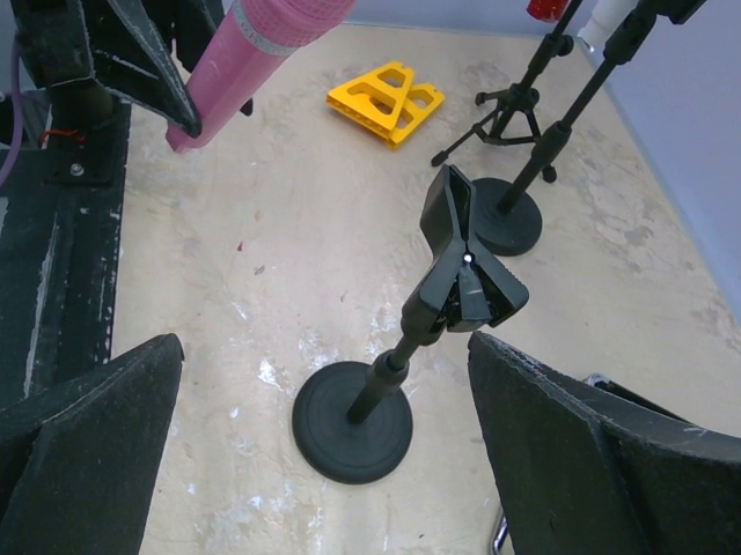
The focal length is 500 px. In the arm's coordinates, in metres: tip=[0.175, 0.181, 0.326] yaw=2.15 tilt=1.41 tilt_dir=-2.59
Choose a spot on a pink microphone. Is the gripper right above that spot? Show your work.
Pink microphone: at (269, 28)
Spot straight below the gripper: (263, 532)
Offset right in the picture ≈ -0.026 m
Offset up in the picture ≈ 0.148 m
Picture right, in the arm's axes = (cos(yaw), sin(yaw)) = (cos(2.15), sin(2.15)) = (-0.547, 0.837)
Picture up, in the arm's axes = (-sin(yaw), cos(yaw)) = (-0.837, -0.547)
Move = offset right × picture right + offset up × picture up = -0.026 × (-0.547, 0.837) + 0.148 × (-0.837, -0.547) = (-0.110, -0.103) m
Goal = tip + move = (0.175, 0.181) + (-0.110, -0.103) = (0.065, 0.078) m
Length of the move = √((-0.110)² + (-0.103)²) = 0.151 m
Lined up (within 0.02 m)? 0.151 ≥ 0.02, so no
